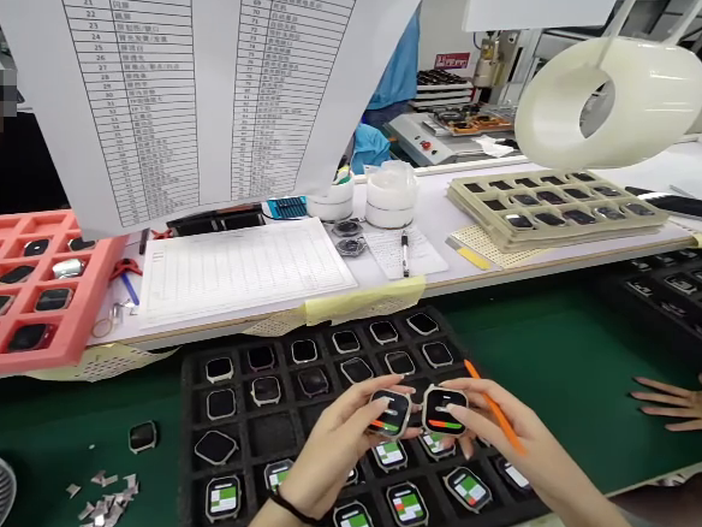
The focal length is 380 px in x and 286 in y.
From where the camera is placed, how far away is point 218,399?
57.2 centimetres

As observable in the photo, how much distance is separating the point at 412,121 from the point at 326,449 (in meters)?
1.371

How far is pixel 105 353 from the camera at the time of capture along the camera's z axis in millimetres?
513

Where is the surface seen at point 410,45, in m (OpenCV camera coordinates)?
(0.274, -1.348, 1.680)

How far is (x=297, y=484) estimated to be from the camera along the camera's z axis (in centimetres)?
30.6

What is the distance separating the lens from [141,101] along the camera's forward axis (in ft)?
0.642

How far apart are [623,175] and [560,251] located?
13.83 inches

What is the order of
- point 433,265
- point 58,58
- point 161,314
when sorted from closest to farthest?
point 58,58
point 161,314
point 433,265

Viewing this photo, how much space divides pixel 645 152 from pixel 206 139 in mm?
321

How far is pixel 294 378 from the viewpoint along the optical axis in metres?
0.599

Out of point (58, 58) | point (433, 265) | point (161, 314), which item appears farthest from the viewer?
point (433, 265)

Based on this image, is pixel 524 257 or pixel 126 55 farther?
pixel 524 257

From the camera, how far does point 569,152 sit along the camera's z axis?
1.017 ft

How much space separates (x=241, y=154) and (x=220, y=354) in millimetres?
481

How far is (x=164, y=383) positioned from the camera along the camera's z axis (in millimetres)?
668

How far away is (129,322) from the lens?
20.41 inches

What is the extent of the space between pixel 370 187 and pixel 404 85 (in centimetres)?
161.3

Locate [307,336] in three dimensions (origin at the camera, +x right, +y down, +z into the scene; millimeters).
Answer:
(-75, 161, 660)

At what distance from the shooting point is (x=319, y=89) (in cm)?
25.5

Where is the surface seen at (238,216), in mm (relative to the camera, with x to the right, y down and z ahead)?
(-198, -110, 653)

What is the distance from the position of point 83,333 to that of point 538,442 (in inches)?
20.16

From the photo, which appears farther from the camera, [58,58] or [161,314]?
[161,314]
